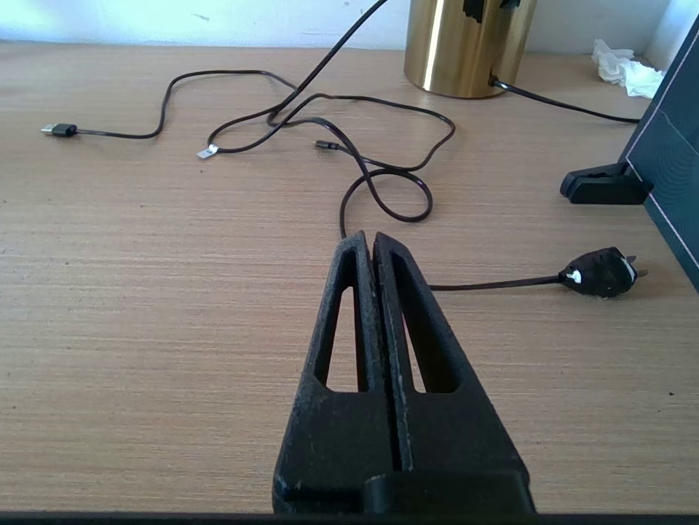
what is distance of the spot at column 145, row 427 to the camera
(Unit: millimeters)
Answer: 238 millimeters
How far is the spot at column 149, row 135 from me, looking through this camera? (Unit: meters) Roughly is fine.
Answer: 0.42 meters
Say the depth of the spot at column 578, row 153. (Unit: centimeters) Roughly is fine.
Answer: 42 centimeters
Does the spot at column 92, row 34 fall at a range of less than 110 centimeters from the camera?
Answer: yep
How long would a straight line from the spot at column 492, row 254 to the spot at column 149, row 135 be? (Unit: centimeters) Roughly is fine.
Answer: 31 centimeters
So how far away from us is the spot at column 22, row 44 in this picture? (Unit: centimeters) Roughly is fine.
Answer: 54 centimeters
